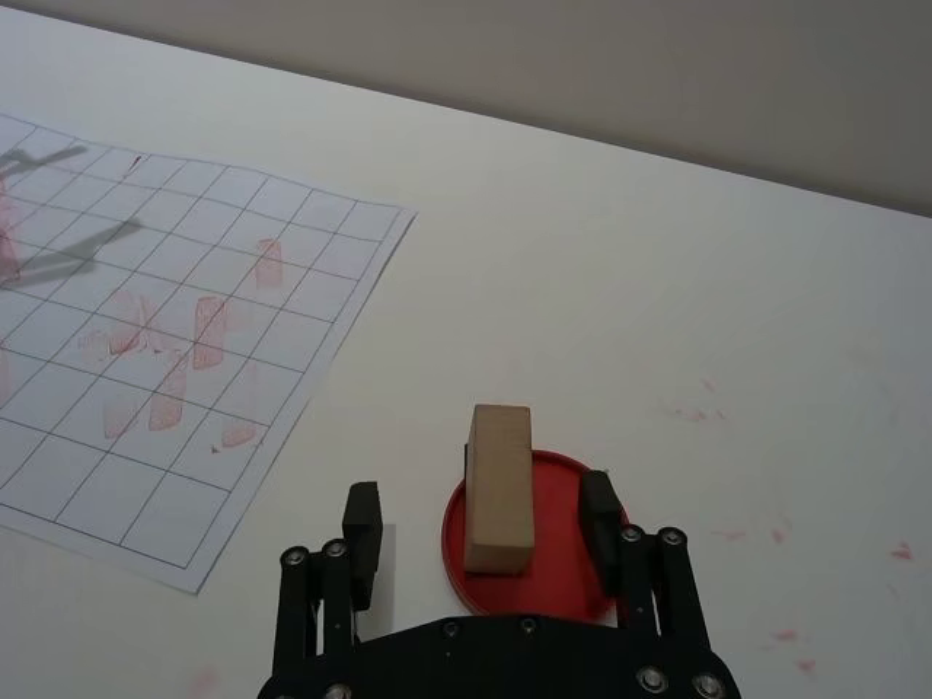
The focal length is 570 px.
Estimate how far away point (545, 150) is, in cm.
33.8
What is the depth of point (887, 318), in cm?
27.6
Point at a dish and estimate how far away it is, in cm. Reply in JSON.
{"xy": [558, 524], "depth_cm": 19.8}
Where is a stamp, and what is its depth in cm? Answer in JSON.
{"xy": [500, 488], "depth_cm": 17.2}
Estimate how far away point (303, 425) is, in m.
0.23
